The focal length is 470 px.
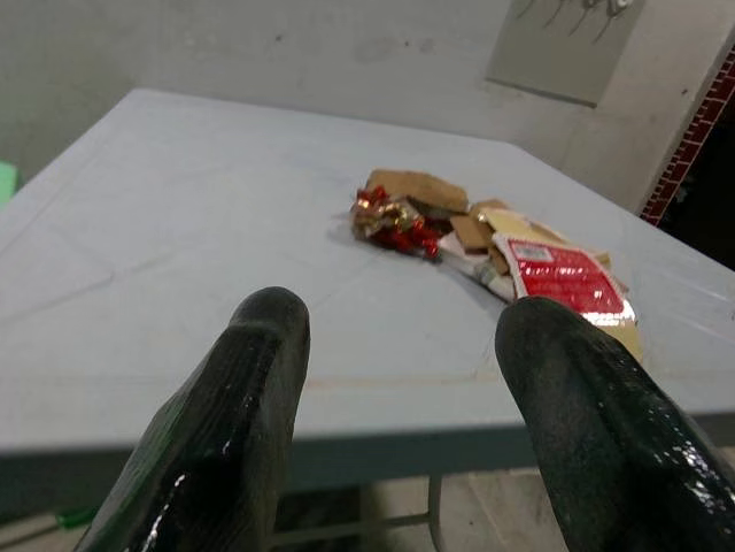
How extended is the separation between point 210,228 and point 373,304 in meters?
0.160

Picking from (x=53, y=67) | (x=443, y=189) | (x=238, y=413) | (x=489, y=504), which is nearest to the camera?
(x=238, y=413)

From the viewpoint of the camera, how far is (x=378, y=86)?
0.897m

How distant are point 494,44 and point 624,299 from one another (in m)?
0.731

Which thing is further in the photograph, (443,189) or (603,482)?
(443,189)

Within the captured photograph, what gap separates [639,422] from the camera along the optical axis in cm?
6.2

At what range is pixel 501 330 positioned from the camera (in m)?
0.106

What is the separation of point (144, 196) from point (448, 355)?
0.312 meters

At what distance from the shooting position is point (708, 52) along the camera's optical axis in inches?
40.30

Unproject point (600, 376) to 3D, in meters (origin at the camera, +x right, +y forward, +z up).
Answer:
(0.034, 0.070, -0.015)

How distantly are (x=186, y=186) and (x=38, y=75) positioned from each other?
0.642m

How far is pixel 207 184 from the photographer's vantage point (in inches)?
18.74

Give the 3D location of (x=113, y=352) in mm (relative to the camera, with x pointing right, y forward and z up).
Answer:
(-138, 247, -40)

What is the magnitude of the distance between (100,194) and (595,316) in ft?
1.389

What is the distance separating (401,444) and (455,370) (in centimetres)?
6.3

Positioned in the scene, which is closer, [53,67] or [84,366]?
[84,366]

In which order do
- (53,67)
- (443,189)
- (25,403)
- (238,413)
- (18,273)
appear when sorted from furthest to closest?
(53,67) → (443,189) → (18,273) → (25,403) → (238,413)

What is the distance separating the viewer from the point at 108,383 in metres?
0.228

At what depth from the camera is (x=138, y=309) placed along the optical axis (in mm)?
281

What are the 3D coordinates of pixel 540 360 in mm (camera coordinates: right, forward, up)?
(31, 86, -15)

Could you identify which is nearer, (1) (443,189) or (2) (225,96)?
(1) (443,189)

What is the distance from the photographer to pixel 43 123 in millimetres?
869

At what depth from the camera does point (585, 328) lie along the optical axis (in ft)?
0.274
